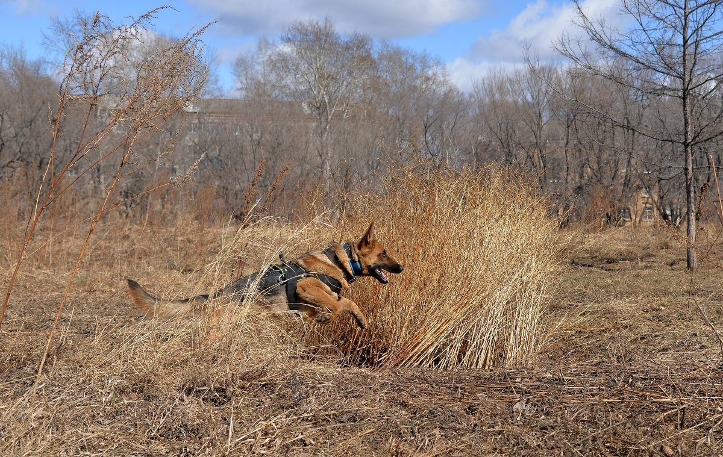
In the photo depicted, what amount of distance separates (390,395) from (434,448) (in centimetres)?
65

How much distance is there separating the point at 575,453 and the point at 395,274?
228cm

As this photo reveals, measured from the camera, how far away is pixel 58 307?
23.1 feet

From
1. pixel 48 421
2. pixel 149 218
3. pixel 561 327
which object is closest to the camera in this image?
pixel 48 421

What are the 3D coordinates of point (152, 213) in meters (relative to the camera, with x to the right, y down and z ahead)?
(-4.24, -0.31, 11.78)

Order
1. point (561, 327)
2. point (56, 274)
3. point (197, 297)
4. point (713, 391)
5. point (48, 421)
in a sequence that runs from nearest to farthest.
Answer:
point (48, 421)
point (713, 391)
point (197, 297)
point (561, 327)
point (56, 274)

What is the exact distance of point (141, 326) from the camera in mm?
4121

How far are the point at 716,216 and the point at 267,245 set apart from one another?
15061 millimetres

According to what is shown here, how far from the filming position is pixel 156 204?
11930mm

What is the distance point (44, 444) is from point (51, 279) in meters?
7.09

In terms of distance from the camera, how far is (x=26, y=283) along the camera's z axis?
8414 mm

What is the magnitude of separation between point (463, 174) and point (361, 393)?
2.58 m

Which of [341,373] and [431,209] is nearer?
[341,373]

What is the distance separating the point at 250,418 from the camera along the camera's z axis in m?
3.09

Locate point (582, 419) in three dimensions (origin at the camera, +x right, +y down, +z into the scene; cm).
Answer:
(121, 105, 318)

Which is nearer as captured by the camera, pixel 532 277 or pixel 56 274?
pixel 532 277

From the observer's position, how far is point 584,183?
682 inches

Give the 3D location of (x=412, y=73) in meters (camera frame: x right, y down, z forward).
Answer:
(2.70, -8.24, 30.77)

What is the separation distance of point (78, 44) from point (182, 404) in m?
2.02

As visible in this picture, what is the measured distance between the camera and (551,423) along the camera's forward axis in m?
3.14

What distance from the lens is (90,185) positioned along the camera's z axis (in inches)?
564

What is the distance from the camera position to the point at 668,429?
308cm
